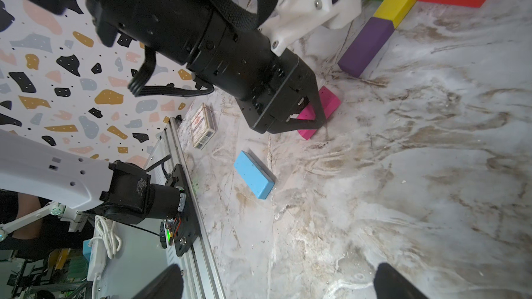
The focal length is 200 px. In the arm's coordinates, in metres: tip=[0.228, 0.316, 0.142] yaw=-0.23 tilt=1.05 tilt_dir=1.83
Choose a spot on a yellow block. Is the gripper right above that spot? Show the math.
Yellow block: at (396, 1)
Where the gripper would land: (366, 265)
Gap right in the picture ~ 0.079 m
Gap up in the picture ~ 0.250 m
Picture right, in the arm's axes = (cos(yaw), sin(yaw)) = (cos(-0.23), sin(-0.23)) = (0.974, -0.228)
Picture up, in the arm's axes = (-sin(yaw), cos(yaw)) = (0.228, 0.974)
Move = gap right * picture right + gap up * picture up = 0.079 * (0.974, -0.228) + 0.250 * (0.228, 0.974) = (0.134, 0.225) m
Target = tip + move = (0.228, 0.316) + (0.134, 0.225) = (0.362, 0.541) m
Distance to move = sqrt(0.134**2 + 0.225**2) = 0.262 m
Lined up (within 0.02 m)? 0.262 >= 0.02, so no
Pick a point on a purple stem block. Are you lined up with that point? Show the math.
Purple stem block: at (365, 46)
Where the gripper would land: (366, 265)
Gap right in the picture ~ 0.040 m
Gap up in the picture ~ 0.215 m
Picture right, in the arm's axes = (cos(yaw), sin(yaw)) = (cos(-0.23), sin(-0.23)) = (0.974, -0.228)
Picture up, in the arm's axes = (-sin(yaw), cos(yaw)) = (0.228, 0.974)
Move = gap right * picture right + gap up * picture up = 0.040 * (0.974, -0.228) + 0.215 * (0.228, 0.974) = (0.088, 0.200) m
Target = tip + move = (0.228, 0.316) + (0.088, 0.200) = (0.316, 0.516) m
Distance to move = sqrt(0.088**2 + 0.200**2) = 0.219 m
Lined up (within 0.02 m)? 0.219 >= 0.02, so no
